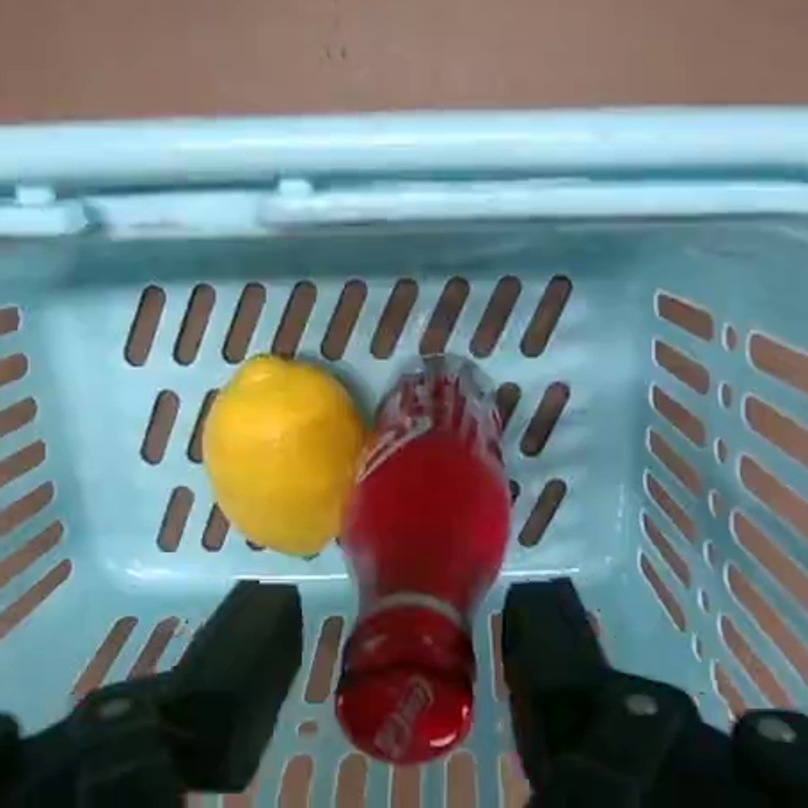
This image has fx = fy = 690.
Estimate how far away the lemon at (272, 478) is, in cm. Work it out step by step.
Real size ≈ 7.6 cm
Edge pixels: (254, 543), (306, 364)
Size in pixels = √((306 − 254)² + (543 − 364)²) = 186 px
Depth = focal length × real size ÷ size in pixels = 690 × 7.6 ÷ 186 = 28.2 cm
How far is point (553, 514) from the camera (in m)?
0.322
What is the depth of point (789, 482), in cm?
18.7
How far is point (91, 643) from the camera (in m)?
0.299
